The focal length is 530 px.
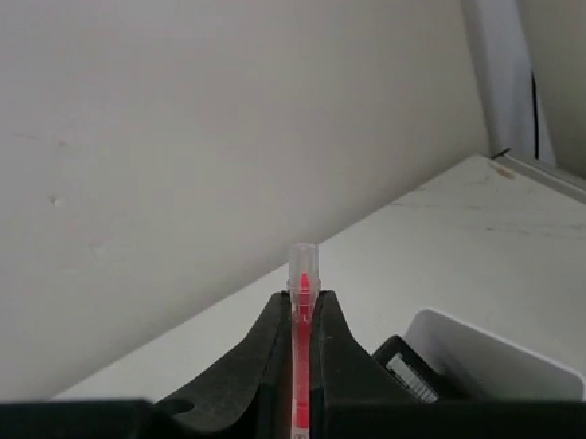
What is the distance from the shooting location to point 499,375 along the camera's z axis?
0.877 feet

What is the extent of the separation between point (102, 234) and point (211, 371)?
1.468ft

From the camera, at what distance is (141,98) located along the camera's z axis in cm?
47.8

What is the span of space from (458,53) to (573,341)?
0.345 metres

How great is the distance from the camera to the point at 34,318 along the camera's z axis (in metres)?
0.511

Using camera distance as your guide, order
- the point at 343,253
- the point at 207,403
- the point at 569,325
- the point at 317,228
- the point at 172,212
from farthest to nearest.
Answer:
the point at 317,228 → the point at 343,253 → the point at 172,212 → the point at 569,325 → the point at 207,403

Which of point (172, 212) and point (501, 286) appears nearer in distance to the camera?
point (501, 286)

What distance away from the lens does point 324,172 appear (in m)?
0.576

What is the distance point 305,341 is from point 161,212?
43.6 cm

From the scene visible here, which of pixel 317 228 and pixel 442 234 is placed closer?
pixel 442 234

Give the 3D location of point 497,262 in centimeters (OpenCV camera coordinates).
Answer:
(19.0, 4.0, 48.0)

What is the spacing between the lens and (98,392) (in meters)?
0.515

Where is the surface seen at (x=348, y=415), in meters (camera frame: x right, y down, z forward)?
(0.003, 0.012, 0.033)

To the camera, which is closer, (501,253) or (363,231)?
(501,253)

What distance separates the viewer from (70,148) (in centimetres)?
47.1

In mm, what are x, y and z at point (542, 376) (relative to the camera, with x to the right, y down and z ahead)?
(119, 75, 244)

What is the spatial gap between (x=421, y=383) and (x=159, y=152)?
33.3cm

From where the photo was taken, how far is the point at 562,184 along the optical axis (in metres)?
0.547

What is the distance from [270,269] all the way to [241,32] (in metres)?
0.248

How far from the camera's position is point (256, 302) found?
21.39 inches

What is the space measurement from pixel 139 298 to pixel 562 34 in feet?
1.675

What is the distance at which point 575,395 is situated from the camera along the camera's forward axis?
0.229 m

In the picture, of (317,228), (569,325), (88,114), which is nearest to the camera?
(569,325)
